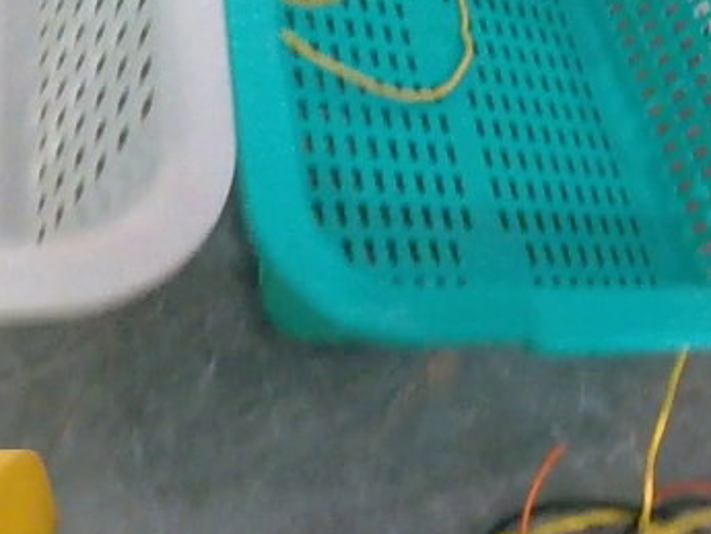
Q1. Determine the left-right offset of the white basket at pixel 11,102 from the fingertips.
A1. Just about 138mm to the left.

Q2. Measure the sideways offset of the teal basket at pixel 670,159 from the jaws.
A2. 106mm to the right or so.

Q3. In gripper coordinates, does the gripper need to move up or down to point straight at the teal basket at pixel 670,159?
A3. Move down.

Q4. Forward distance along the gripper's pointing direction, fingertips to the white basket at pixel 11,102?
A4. Something like 172mm.

